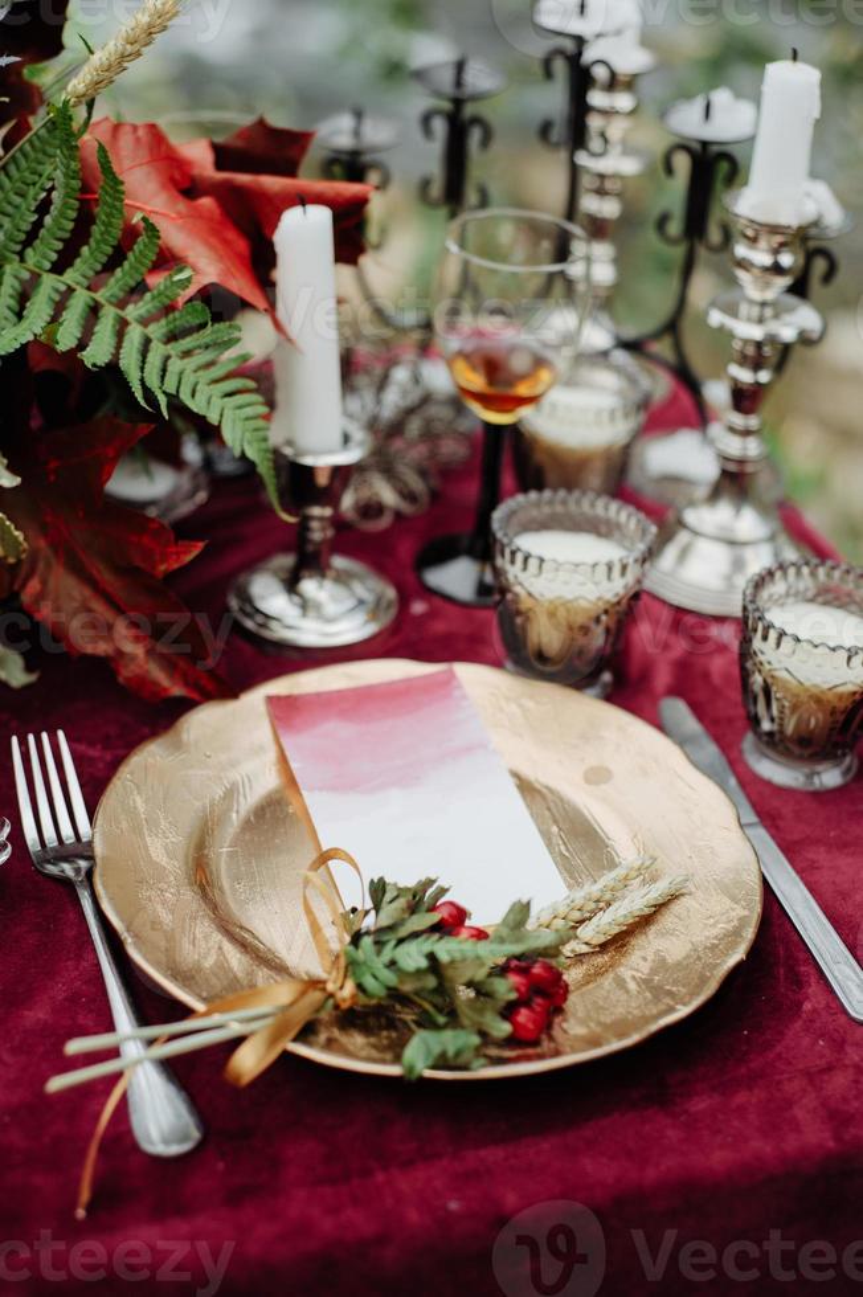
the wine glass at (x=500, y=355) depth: 114.3 centimetres
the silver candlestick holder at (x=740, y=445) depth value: 116.5 centimetres
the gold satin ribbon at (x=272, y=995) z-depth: 82.8 centimetres
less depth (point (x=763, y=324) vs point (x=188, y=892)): point (x=188, y=892)
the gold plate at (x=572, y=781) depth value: 98.9 centimetres
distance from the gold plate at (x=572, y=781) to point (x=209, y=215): 34.6 centimetres
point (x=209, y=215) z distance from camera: 100.3 centimetres
